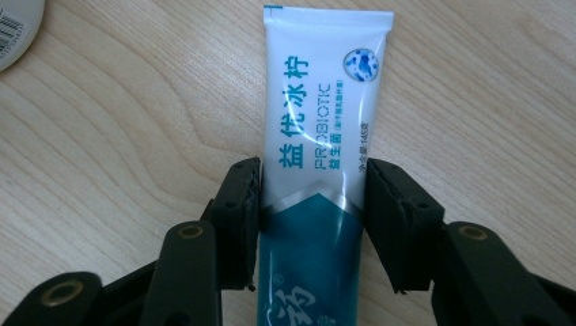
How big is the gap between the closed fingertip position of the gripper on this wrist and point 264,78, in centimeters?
4.3

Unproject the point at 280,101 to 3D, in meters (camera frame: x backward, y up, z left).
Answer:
(-0.085, 0.018, 0.002)

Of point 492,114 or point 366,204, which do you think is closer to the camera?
point 366,204

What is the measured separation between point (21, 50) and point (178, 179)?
0.078 m

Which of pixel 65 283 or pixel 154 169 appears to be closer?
pixel 65 283

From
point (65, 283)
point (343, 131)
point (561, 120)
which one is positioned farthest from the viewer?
point (561, 120)

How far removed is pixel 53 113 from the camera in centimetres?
11.7

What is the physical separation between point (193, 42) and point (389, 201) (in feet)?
0.306

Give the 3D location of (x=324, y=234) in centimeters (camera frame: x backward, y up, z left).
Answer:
(-8.1, -2.0, -1.0)

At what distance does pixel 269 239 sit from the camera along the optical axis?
0.271ft

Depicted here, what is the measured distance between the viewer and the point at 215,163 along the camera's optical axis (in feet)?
0.376

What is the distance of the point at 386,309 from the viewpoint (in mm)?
112

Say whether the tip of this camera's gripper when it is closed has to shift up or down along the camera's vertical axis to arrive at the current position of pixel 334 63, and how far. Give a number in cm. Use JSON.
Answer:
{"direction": "up", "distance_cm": 3.5}

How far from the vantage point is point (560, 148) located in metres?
0.108

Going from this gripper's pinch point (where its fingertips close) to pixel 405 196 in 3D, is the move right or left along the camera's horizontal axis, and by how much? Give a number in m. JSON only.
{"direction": "right", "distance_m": 0.020}

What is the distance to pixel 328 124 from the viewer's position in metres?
0.083

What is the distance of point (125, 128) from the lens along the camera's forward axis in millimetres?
116

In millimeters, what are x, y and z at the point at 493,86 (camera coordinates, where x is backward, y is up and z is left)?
(-109, 28, -77)

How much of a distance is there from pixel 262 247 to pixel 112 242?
70 millimetres

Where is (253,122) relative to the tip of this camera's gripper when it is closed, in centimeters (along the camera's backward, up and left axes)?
(-0.1, 2.2, 2.2)

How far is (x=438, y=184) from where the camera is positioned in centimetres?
11.1

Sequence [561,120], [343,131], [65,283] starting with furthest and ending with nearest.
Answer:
[561,120], [343,131], [65,283]

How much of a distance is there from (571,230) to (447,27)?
0.088 metres

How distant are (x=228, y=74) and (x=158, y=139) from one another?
38 millimetres

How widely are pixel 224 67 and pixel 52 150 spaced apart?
77 mm

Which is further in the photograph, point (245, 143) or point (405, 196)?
point (245, 143)

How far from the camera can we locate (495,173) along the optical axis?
0.359 ft
